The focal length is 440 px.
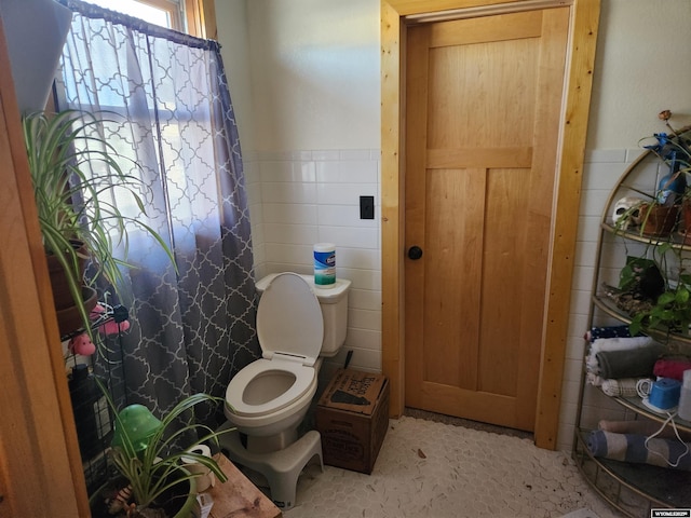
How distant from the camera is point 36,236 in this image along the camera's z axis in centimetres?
66

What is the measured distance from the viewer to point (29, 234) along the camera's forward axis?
0.65 meters

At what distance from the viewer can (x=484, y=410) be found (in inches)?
92.7

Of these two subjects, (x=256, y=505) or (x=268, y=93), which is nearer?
(x=256, y=505)

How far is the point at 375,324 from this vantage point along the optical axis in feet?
7.64

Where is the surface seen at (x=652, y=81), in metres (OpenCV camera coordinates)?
(1.17, -0.68, 1.67)

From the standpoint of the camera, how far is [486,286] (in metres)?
2.20

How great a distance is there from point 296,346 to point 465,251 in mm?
967

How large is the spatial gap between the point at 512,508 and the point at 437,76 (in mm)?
1922

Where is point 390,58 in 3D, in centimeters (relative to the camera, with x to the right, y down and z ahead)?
(20, -90, 198)

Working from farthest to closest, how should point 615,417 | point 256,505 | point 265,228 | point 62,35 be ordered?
1. point 265,228
2. point 615,417
3. point 256,505
4. point 62,35

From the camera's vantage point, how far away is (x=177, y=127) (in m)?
1.80

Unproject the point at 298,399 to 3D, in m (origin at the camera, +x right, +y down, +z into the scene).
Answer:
(-0.20, 0.60, 1.87)

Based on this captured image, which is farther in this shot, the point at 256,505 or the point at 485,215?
the point at 485,215

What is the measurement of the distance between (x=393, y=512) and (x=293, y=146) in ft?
5.79

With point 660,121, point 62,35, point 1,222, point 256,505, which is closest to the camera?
point 1,222

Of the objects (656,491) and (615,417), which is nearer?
(656,491)

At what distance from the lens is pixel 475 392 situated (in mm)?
2348

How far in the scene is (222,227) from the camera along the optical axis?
6.80ft

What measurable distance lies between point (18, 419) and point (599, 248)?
6.43ft

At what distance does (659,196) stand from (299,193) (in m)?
1.57

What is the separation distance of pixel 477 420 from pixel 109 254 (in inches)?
79.7

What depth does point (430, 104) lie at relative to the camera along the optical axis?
2.09 meters
